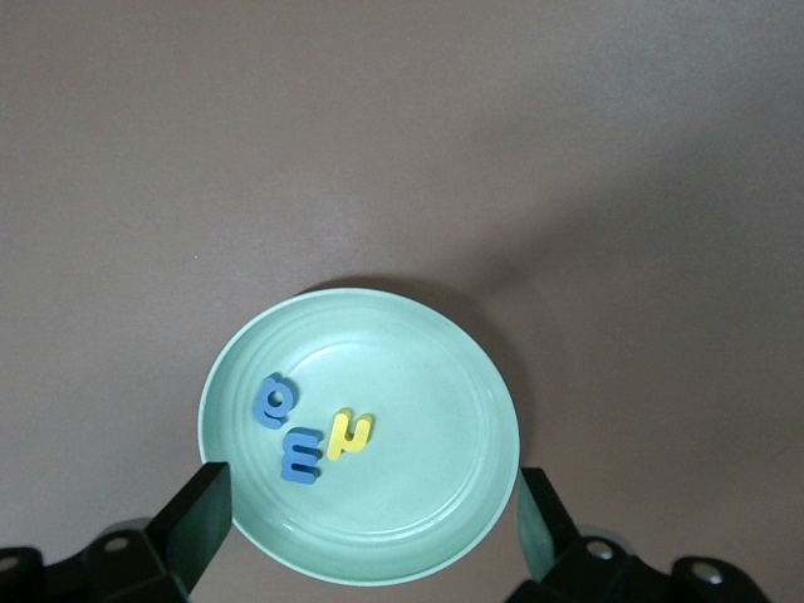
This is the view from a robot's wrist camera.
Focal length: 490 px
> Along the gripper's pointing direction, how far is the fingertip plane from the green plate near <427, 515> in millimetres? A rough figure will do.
Roughly 153 mm
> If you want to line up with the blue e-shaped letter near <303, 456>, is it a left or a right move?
Left
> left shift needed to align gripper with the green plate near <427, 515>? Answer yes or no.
No
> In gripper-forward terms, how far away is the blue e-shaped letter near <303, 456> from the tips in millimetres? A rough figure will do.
Roughly 154 mm
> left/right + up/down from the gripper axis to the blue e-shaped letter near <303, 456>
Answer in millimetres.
Left by 58 mm, down by 51 mm
